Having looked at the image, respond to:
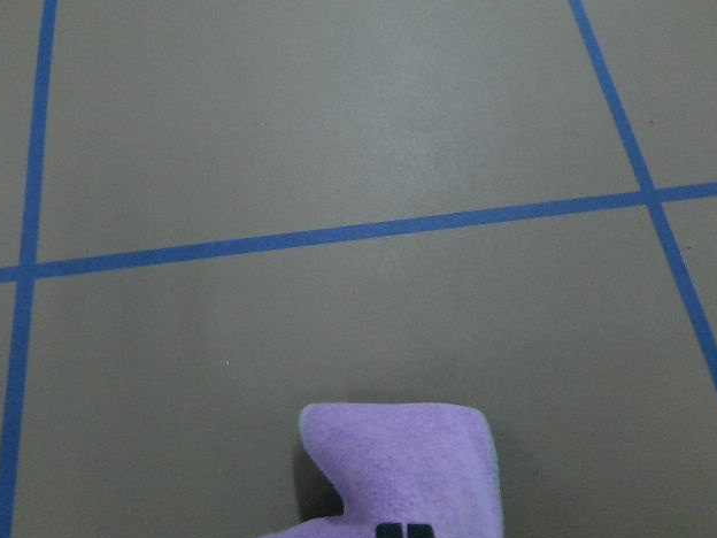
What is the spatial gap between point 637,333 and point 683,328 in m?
0.029

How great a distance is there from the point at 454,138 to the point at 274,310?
166mm

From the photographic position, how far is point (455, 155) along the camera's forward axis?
1.154 ft

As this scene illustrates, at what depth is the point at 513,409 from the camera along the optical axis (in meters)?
0.293

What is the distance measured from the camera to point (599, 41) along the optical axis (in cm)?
39.0

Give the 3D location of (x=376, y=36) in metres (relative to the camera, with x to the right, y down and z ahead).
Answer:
(0.013, -0.171, 0.388)

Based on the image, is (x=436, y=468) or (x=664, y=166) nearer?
(x=436, y=468)

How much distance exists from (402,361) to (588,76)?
248 millimetres

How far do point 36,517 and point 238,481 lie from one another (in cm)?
10.3

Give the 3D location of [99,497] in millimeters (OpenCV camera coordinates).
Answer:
(-133, 117, 274)

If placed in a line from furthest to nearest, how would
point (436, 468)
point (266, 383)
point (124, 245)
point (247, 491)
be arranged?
point (124, 245) > point (266, 383) > point (247, 491) > point (436, 468)

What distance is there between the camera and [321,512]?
0.273 metres

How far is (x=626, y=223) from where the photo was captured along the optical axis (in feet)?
1.102

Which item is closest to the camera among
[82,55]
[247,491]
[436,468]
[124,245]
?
[436,468]

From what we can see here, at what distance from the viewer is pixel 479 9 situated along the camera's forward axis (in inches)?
15.72

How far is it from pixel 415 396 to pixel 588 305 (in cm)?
11.8

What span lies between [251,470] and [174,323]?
0.308 ft

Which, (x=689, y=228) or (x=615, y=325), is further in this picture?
(x=689, y=228)

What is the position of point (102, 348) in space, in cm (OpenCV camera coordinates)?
(-14.5, 4.5, 30.2)

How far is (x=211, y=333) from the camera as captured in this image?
30.6 cm

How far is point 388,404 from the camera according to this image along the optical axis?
29.3 cm

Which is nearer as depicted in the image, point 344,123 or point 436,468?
point 436,468

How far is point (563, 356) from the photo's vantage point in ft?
0.998
